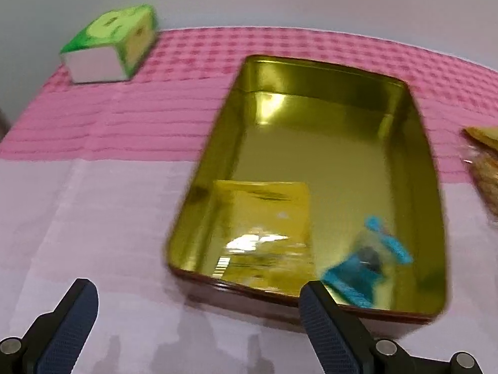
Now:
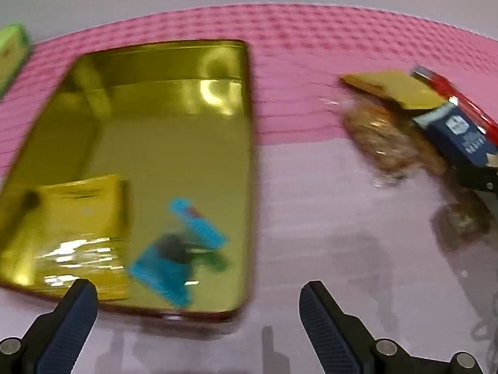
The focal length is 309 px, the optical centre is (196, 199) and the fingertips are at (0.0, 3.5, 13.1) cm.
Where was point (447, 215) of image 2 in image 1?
out of view
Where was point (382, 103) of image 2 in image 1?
[497, 157]
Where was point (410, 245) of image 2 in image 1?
out of view
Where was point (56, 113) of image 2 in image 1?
[231, 108]
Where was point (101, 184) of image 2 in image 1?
[289, 190]
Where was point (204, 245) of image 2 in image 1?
[395, 260]
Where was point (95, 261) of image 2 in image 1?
[286, 264]
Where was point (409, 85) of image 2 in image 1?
out of view
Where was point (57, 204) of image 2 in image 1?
[244, 201]
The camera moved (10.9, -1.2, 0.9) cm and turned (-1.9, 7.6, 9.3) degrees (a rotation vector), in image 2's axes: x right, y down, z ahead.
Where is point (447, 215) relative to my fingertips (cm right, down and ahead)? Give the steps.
In image 1: out of view, so can't triangulate
Depth by eye ≈ 18.7 cm
Right of the camera ≈ 20.2 cm
Down from the camera ≈ 1.3 cm
From the fingertips = (right, down, depth) - fingertips = (20.2, 1.3, 18.7) - (0.0, 3.5, 13.1) = (20.2, -2.2, 5.6) cm
Between the fingers? no
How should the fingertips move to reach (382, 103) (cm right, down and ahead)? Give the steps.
In image 1: (497, 157)
Lens distortion: too large to triangulate
Depth by eye ≈ 22.8 cm
Right of the camera ≈ 16.5 cm
Down from the camera ≈ -8.5 cm
From the fingertips = (right, down, depth) - fingertips = (16.5, -8.5, 22.8) - (0.0, 3.5, 13.1) = (16.5, -12.0, 9.7) cm
Between the fingers? no
